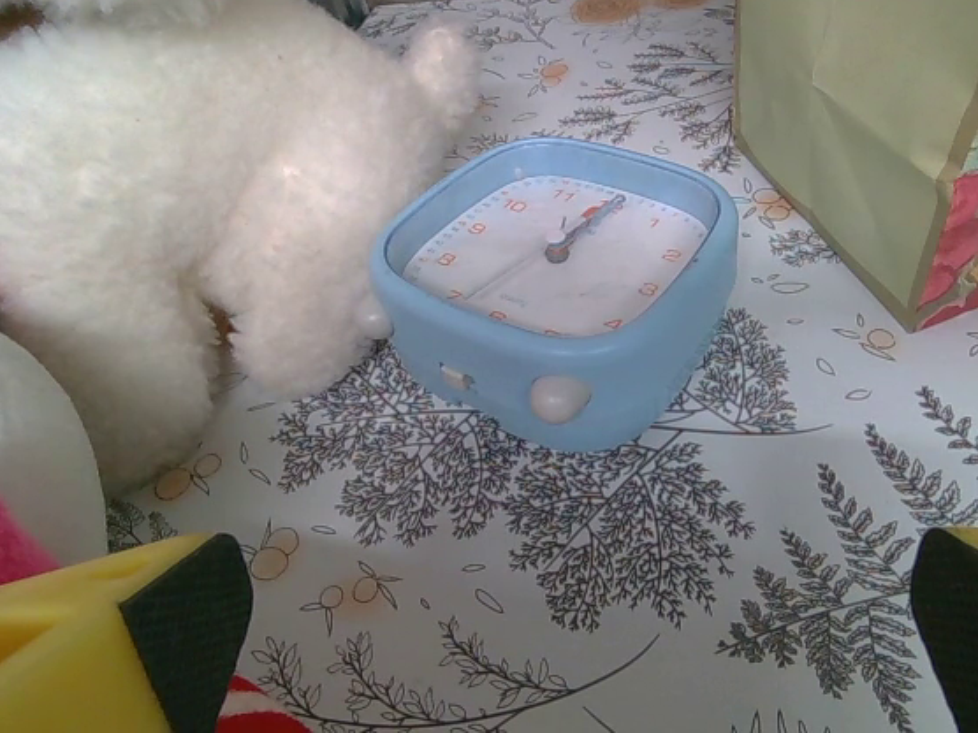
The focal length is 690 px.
**Question:** How much is the distance from the blue clock @ x=553, y=285 to the white plush dog @ x=220, y=160?
**Answer:** 9.4 cm

**Question:** For a 6.3 cm opening, is the blue clock narrow enough?
**Answer:** no

